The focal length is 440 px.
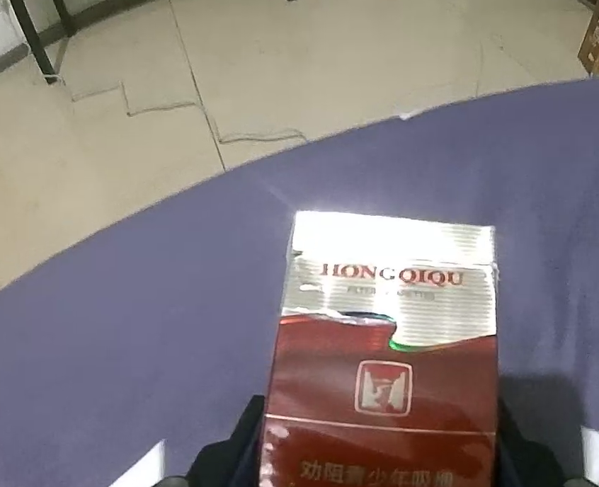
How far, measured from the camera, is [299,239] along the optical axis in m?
0.112

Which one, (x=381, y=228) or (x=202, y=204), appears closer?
(x=381, y=228)

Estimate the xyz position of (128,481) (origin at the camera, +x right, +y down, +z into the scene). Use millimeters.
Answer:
(-55, 70, 113)

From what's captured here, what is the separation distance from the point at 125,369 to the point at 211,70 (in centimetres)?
94.5

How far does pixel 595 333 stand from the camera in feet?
0.385

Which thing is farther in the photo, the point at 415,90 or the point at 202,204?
the point at 415,90

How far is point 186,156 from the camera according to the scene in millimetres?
796

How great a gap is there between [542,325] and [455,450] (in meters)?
0.063

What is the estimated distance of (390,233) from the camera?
0.109 metres

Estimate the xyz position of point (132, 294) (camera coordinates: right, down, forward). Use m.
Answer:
(-0.060, 0.017, 0.147)

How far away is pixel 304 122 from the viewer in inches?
32.04

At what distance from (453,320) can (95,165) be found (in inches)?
34.36

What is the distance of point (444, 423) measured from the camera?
8.4 cm

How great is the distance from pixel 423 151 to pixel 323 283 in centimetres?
9.1

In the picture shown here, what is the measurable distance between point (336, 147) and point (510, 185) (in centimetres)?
7.0

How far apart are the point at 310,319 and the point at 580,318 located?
91 millimetres

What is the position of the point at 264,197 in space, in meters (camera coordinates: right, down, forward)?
(-0.013, -0.017, 0.164)

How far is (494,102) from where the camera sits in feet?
0.612

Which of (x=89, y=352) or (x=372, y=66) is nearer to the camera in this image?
(x=89, y=352)

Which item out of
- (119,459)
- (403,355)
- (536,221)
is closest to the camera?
(403,355)

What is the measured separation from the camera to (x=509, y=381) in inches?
4.49

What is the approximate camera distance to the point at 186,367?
0.428 feet

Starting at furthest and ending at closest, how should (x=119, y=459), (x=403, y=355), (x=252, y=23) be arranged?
(x=252, y=23) → (x=119, y=459) → (x=403, y=355)
